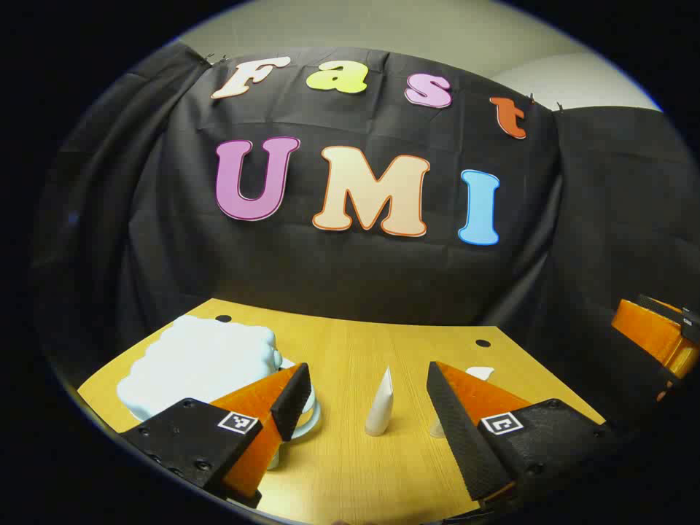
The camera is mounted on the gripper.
Need the farther of point [311, 289] and the white cone-shaped upright tube at pixel [380, 404] from the camera.
[A] the white cone-shaped upright tube at pixel [380, 404] [B] point [311, 289]
[B]
From the camera, how far is point [288, 115]?
[A] 145.2cm [B] 60.7cm [C] 39.3cm [D] 93.9cm
[B]
What distance is point [523, 354] from the camera at?
[A] 77.0cm [B] 22.3cm [C] 51.0cm [D] 33.7cm
[C]
please estimate depth for point [227, 254]
[A] 71.8cm [B] 119.0cm [C] 326.9cm [D] 197.2cm
[A]
Is it more than 78cm from the camera to point [375, 372]?
[A] No [B] Yes
[A]
Which is further off, point [248, 292] or point [275, 390]?
[A] point [248, 292] [B] point [275, 390]
[A]
